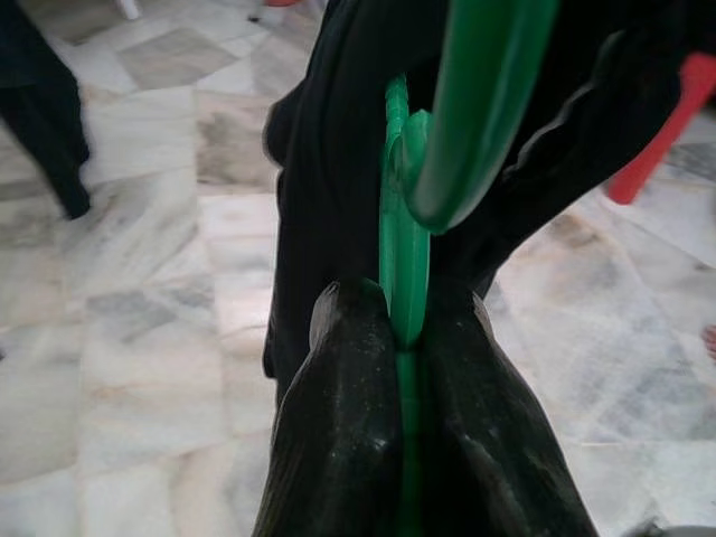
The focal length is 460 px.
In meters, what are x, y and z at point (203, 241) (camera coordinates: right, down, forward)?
(-0.354, -0.061, 1.004)

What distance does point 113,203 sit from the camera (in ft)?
3.457

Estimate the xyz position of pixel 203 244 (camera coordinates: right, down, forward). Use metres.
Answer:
(-0.352, -0.053, 0.999)

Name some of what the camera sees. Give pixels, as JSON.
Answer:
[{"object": "green hanger", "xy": [402, 279]}]

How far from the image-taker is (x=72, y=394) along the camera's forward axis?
0.843 m

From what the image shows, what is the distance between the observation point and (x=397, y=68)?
11.0cm

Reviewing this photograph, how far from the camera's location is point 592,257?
3.422 feet

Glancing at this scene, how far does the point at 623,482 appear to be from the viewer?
817mm

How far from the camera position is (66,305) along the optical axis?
92.3 centimetres

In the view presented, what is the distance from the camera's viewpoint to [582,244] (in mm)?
1058

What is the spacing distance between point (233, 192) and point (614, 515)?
1008 millimetres

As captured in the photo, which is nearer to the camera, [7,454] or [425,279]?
[425,279]

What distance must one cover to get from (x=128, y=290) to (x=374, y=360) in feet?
3.304

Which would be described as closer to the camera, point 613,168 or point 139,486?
point 613,168

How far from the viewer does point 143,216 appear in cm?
103.4

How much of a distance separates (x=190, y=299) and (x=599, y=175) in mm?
901

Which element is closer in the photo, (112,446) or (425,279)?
(425,279)

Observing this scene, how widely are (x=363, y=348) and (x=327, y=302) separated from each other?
0.68 inches
